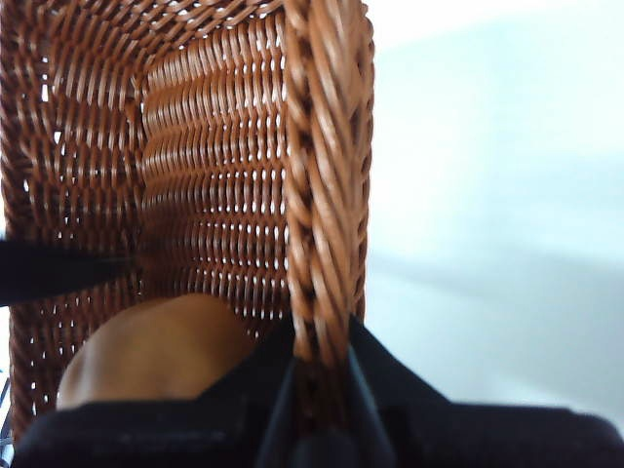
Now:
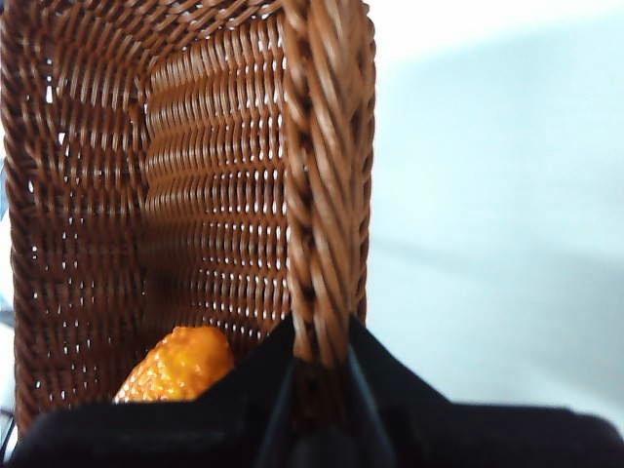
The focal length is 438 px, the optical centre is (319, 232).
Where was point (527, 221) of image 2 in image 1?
[490, 213]
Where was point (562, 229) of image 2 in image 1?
[524, 220]
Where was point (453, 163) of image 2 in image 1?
[414, 156]
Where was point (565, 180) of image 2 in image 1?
[526, 169]
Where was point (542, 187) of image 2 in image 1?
[503, 177]
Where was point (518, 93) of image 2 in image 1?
[475, 81]
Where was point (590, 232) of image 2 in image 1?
[553, 221]
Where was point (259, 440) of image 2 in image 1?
on the gripper
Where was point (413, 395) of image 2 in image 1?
on the gripper
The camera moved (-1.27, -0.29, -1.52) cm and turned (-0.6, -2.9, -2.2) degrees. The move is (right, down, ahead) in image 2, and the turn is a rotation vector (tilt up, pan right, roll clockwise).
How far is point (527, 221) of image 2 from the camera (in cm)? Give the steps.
Match in image 1: (490, 213)
Lens distortion: small
Without the rotation = (490, 213) rotated by (0.6, 2.9, 2.2) degrees = (517, 215)
Parallax in x = 517 − 527 = -10 px
Pixels from centre = 517 − 319 = 198 px
Depth = (focal length × move right − pixels from centre × move ahead) ÷ parallax = (438 × (-1.27) − 198 × (-1.52)) ÷ (-10) = (-556.26 − (-300.96)) ÷ (-10) = -255.3 ÷ (-10) = 25.5 cm
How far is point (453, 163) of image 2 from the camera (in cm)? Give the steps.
Match in image 1: (414, 156)
Lens distortion: small
Without the rotation = (414, 156) rotated by (0.6, 2.9, 2.2) degrees = (441, 154)
Parallax in x = 441 − 453 = -12 px
Pixels from centre = 441 − 319 = 122 px
Depth = (focal length × move right − pixels from centre × move ahead) ÷ parallax = (438 × (-1.27) − 122 × (-1.52)) ÷ (-12) = (-556.26 − (-185.44)) ÷ (-12) = -370.82 ÷ (-12) = 30.9 cm
